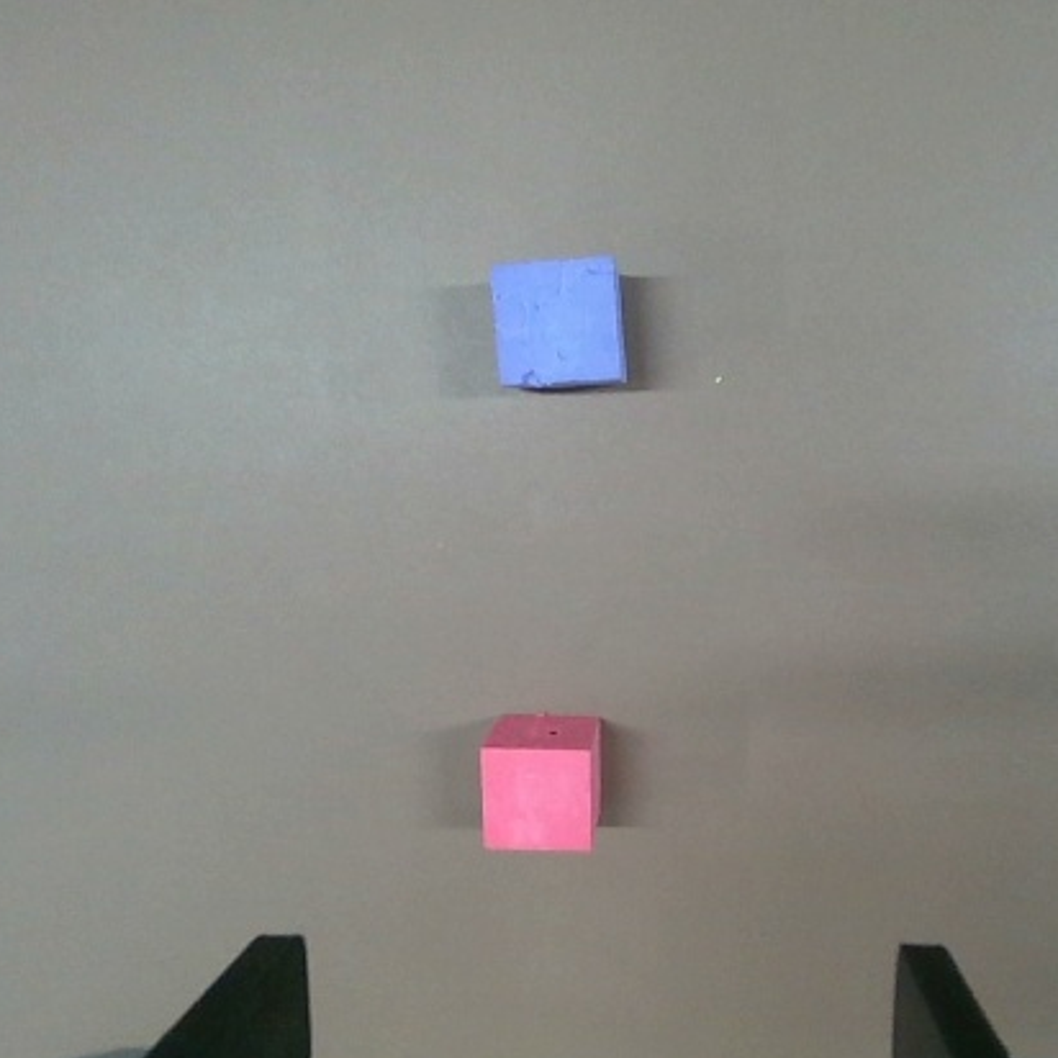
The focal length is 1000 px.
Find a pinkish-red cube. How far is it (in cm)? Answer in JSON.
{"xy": [540, 761], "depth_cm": 53.9}
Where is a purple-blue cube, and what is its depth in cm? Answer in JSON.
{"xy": [558, 306], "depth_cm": 49.1}
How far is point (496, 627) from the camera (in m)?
0.585
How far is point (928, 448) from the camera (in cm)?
55.9
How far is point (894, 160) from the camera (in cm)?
52.8
